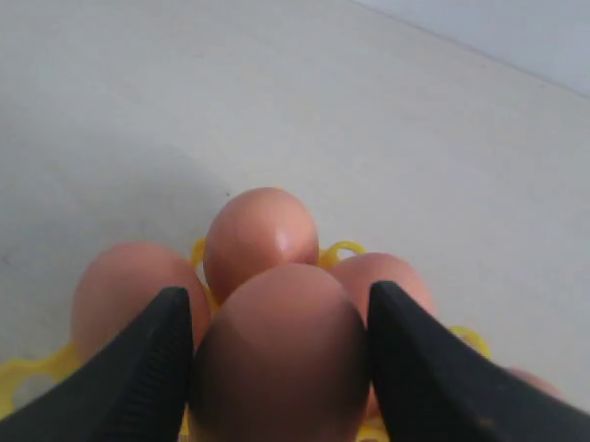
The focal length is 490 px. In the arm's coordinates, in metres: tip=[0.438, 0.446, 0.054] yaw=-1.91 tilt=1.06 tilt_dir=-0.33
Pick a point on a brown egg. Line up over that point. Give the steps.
Brown egg: at (283, 347)
Where the gripper would land: (277, 322)
Error right in the image ≈ 0.000 m
Error up in the image ≈ -0.013 m
Image right, in the arm's axes = (cos(yaw), sin(yaw)) = (cos(-1.91), sin(-1.91)) = (-0.333, -0.943)
Image up, in the arm's axes = (-sin(yaw), cos(yaw)) = (0.943, -0.333)
Move = error right * image right + error up * image up = 0.000 * (-0.333, -0.943) + (-0.013) * (0.943, -0.333) = (-0.012, 0.004) m
Goal = tip + move = (0.438, 0.446) + (-0.012, 0.004) = (0.426, 0.450) m
Length of the move = sqrt((-0.012)^2 + 0.004^2) = 0.013 m
Lined up before the move (within 0.02 m)? 0.013 < 0.02, so yes
